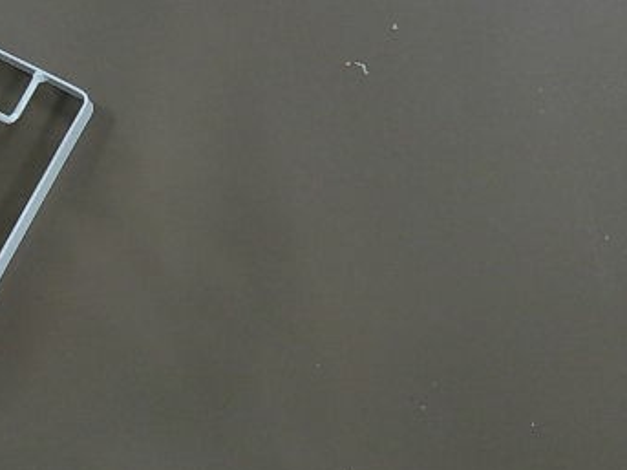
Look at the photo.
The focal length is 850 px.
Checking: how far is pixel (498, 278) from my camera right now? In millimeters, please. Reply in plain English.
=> Looking through the camera, pixel (498, 278) is about 394 millimeters away.
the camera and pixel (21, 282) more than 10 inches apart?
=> yep
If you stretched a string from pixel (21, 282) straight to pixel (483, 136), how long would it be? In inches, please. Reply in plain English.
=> The vector from pixel (21, 282) to pixel (483, 136) has a length of 8.8 inches.
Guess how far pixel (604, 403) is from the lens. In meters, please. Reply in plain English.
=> Relative to the camera, pixel (604, 403) sits at a depth of 0.391 meters.
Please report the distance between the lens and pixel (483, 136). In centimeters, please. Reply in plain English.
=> Seen from the camera, pixel (483, 136) lies at a depth of 40.3 centimeters.
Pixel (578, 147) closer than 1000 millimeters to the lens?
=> yep
